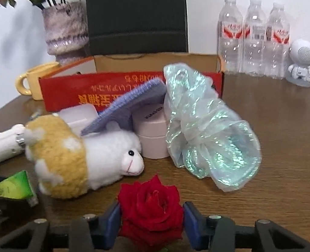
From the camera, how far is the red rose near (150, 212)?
~0.119 m
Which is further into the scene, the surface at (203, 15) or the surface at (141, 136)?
the surface at (203, 15)
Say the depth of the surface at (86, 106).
~0.338 m
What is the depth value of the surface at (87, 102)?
~0.377 m
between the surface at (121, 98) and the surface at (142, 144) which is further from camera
the surface at (142, 144)
